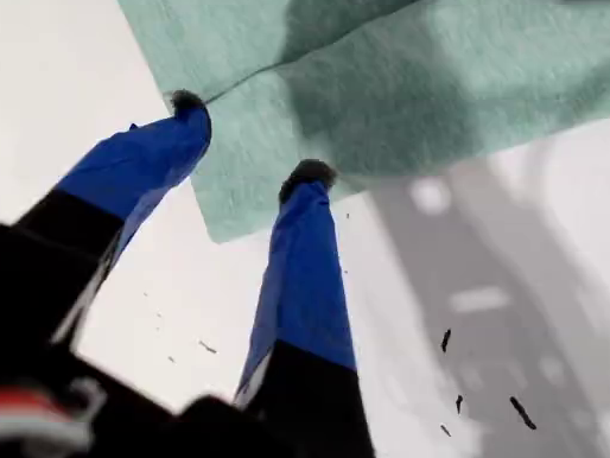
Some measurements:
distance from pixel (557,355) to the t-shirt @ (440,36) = 13 centimeters.
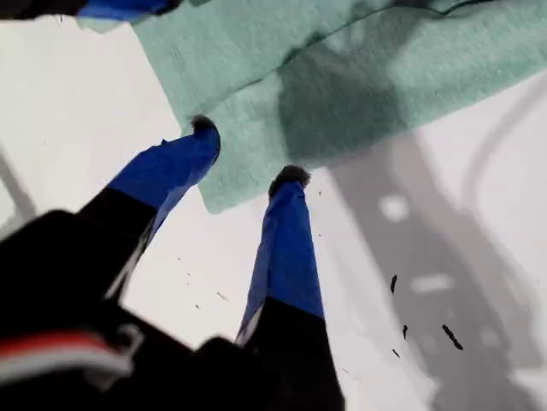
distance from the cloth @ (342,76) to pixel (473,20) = 6 centimeters.
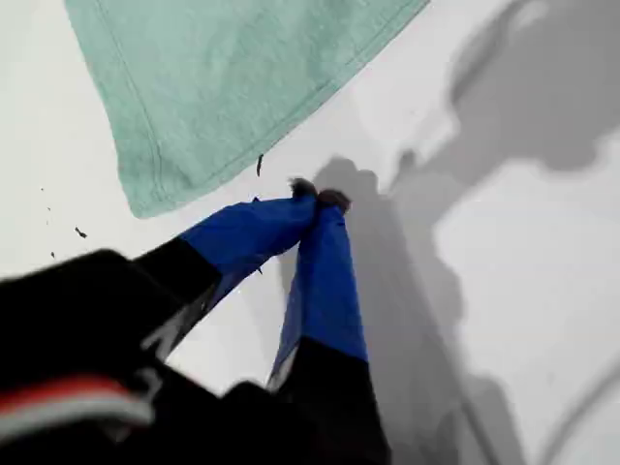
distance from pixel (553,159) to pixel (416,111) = 5 centimeters.
